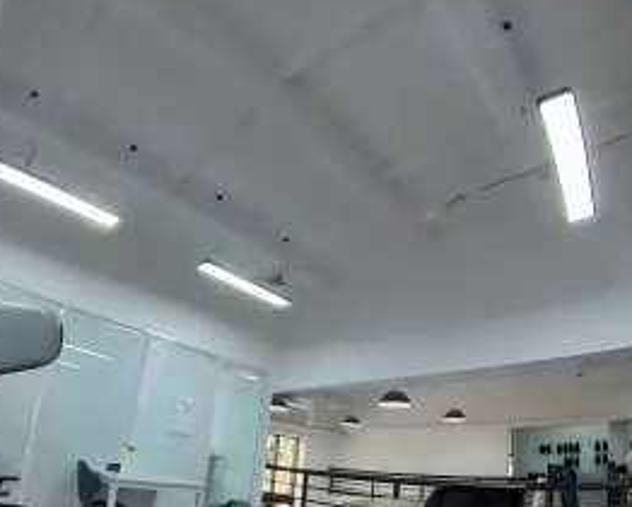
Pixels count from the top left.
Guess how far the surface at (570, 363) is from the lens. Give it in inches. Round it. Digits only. 132
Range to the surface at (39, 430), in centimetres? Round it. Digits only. 255
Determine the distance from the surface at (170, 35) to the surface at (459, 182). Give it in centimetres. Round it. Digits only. 284
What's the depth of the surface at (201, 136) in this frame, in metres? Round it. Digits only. 3.26
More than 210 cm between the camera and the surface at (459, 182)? yes
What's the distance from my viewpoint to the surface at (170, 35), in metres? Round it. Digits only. 2.39
